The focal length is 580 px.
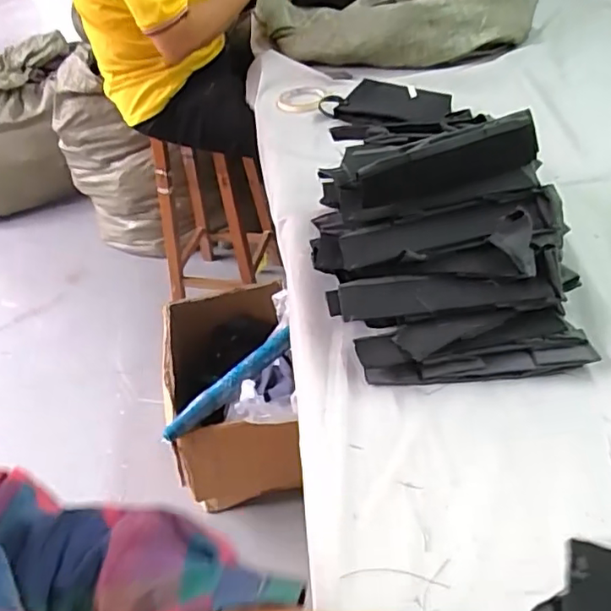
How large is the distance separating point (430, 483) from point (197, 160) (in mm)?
1400

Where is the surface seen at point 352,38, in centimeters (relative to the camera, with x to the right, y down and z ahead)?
(9.2, -52.4, 111.4)

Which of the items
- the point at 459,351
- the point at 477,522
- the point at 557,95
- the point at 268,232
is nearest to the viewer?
the point at 477,522

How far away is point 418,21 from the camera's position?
104.4 centimetres

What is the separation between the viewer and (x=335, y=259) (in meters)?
0.555

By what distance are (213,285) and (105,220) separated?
0.635 meters

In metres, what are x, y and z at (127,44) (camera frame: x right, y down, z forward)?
(-0.390, -0.570, 1.222)

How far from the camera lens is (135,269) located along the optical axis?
6.846 feet

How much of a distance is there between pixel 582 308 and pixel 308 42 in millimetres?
834

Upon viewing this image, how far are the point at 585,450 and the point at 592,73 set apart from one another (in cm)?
77.4

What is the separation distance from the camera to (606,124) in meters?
0.887

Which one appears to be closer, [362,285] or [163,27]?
[362,285]

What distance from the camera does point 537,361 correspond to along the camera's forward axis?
0.522 metres

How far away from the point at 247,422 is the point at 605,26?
3.457 ft

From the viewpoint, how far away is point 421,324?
525mm

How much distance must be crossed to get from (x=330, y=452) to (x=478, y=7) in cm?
95.4

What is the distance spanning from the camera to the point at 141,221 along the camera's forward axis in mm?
1902

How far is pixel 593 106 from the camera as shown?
912mm

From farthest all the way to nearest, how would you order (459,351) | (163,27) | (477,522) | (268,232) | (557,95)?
(268,232) → (163,27) → (557,95) → (459,351) → (477,522)

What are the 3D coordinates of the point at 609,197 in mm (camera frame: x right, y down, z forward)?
(374, -134, 722)

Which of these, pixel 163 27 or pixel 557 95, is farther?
pixel 163 27

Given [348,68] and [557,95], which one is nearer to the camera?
[557,95]

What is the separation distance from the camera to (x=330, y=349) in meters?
0.566
